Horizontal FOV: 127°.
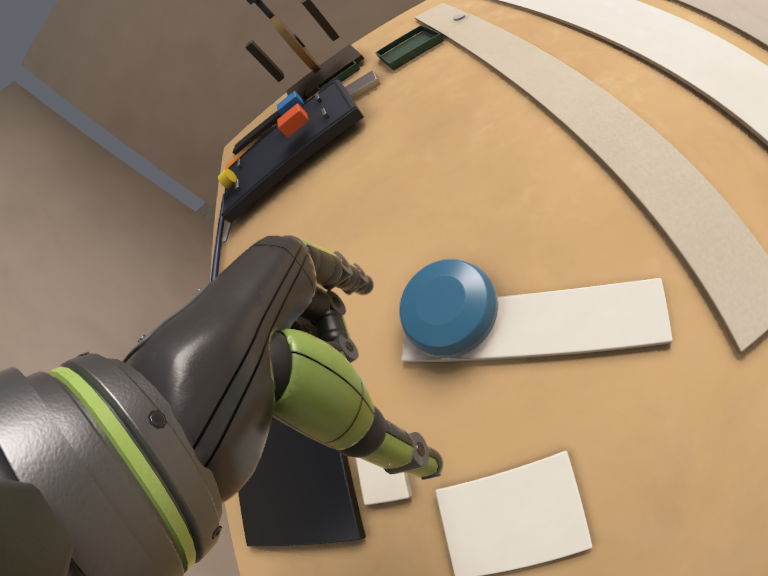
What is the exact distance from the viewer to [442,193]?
417 millimetres

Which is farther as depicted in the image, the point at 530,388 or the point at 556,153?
the point at 556,153

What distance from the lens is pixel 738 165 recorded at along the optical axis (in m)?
0.222

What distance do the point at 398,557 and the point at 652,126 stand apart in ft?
1.798

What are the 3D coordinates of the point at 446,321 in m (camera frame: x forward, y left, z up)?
(0.308, -0.056, -0.030)

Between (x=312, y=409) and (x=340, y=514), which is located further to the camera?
(x=340, y=514)

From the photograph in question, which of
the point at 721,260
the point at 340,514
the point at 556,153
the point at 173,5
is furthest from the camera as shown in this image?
the point at 173,5

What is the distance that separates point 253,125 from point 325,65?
28.3cm

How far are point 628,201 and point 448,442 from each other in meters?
0.300

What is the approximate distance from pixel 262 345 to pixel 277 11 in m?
1.975

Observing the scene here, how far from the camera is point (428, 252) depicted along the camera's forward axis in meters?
0.391

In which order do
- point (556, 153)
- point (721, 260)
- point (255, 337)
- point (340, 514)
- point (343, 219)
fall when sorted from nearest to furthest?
point (255, 337) → point (721, 260) → point (340, 514) → point (556, 153) → point (343, 219)

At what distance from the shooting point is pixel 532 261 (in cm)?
32.2

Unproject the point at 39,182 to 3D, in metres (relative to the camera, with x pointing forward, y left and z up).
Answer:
(1.025, 1.667, 0.511)

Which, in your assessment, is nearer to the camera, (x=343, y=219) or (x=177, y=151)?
(x=343, y=219)

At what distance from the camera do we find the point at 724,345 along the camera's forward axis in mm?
191

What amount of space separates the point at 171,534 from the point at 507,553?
27.8 cm

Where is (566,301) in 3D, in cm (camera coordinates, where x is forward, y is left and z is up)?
(28.2, -16.4, -1.2)

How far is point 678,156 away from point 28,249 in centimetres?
192.0

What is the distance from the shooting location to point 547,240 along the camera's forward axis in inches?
12.66

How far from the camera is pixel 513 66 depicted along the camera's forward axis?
0.442 meters

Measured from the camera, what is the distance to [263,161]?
644 mm

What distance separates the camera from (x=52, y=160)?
3.697ft
